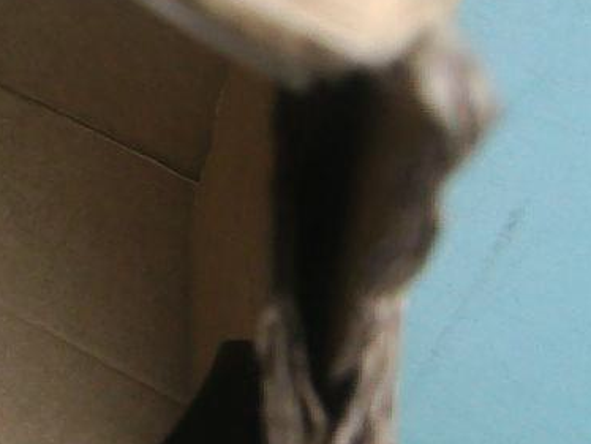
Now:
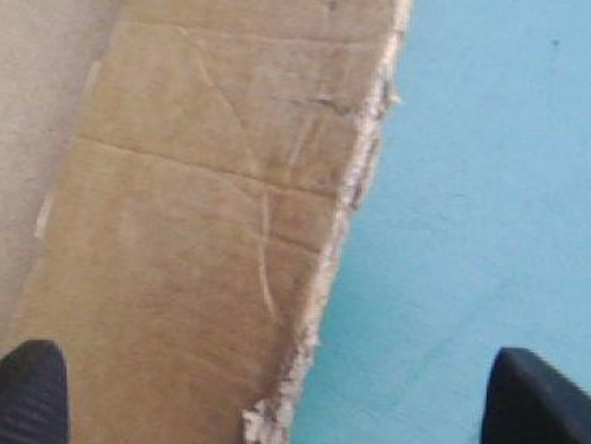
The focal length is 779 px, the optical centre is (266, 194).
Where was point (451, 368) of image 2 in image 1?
[477, 172]
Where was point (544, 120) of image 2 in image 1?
out of view
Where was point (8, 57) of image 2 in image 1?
out of view
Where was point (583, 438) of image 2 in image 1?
on the gripper
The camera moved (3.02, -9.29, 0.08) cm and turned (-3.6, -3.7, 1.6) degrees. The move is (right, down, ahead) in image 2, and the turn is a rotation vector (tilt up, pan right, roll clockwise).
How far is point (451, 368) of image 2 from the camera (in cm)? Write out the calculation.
In image 1: (477, 172)
Lens distortion: small
Without the rotation = (477, 172) rotated by (3.6, 3.7, -1.6) degrees = (532, 115)
Parallax in y = 115 - 368 = -253 px
Pixels from centre = 115 - 194 = -79 px
Depth = (focal length · move down - pixels from centre · move ahead) / parallax = (779 · (-9.29) - (-79) · 0.08) / (-253) = (-7236.91 - (-6.32)) / (-253) = -7230.59 / (-253) = 28.6 cm
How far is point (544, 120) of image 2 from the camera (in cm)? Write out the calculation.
In image 1: out of view, so can't triangulate
Depth by eye ≈ 29.1 cm
